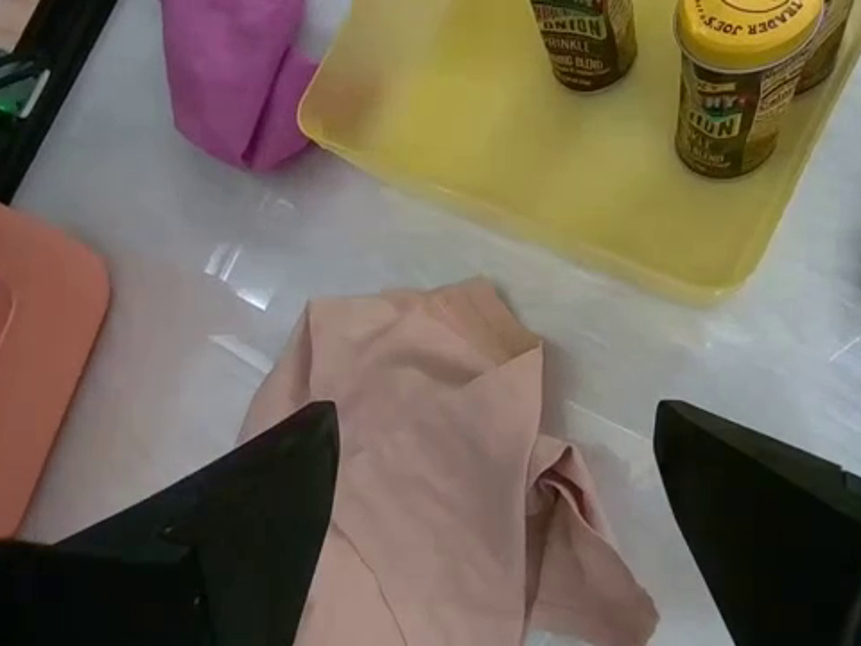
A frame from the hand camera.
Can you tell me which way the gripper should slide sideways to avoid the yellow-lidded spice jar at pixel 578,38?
left
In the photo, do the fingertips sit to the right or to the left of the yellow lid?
left
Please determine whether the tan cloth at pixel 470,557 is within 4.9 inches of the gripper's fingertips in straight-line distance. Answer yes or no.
no
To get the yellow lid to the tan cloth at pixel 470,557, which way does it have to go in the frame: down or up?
down
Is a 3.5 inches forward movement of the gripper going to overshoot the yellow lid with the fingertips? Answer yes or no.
no
